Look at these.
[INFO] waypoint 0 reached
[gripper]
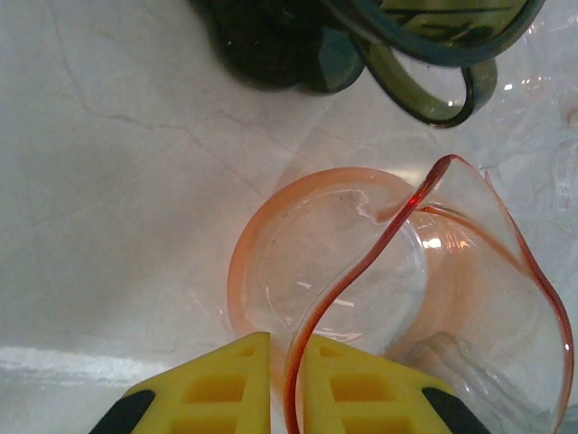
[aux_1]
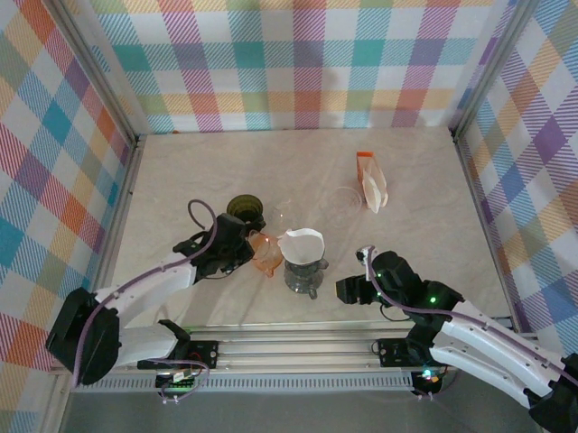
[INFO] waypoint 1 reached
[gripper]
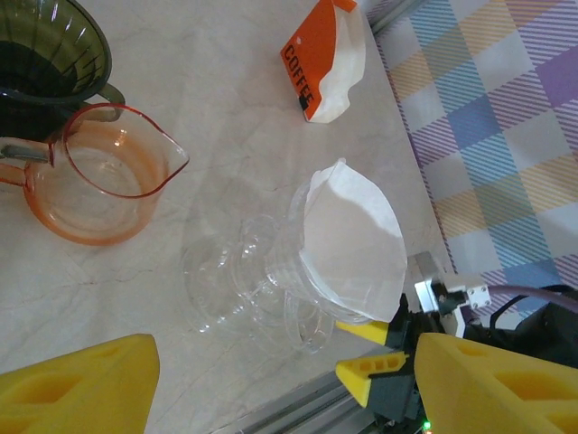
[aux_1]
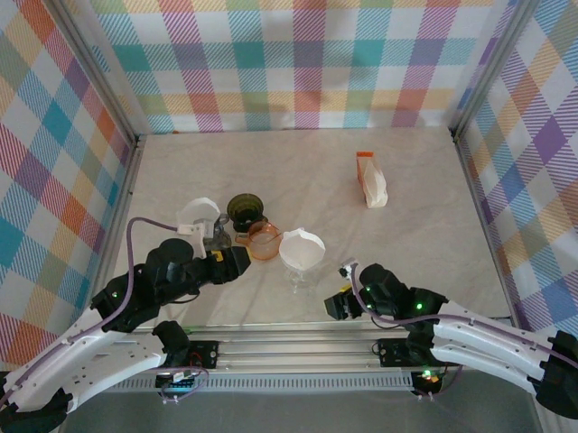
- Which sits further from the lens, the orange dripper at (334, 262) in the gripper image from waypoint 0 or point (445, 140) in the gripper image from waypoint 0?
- Point (445, 140) in the gripper image from waypoint 0.
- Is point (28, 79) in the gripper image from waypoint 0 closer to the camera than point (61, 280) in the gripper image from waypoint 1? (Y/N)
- Y.
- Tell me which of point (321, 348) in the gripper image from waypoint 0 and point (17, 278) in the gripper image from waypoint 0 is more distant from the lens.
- Point (17, 278) in the gripper image from waypoint 0.
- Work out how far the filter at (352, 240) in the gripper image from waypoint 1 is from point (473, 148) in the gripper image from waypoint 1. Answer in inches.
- 24.6 inches.
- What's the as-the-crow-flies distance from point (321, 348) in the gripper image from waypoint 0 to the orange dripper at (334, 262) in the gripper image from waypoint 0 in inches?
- 3.9 inches.
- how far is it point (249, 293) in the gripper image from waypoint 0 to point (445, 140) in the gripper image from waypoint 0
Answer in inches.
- 5.8 inches.
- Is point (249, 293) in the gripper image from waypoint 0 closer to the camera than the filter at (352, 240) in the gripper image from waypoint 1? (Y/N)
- Y.
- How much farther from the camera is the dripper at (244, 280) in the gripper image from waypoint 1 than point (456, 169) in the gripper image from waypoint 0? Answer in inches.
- 6.7 inches.
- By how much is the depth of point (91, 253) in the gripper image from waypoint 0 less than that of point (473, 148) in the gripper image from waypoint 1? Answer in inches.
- 24.5 inches.
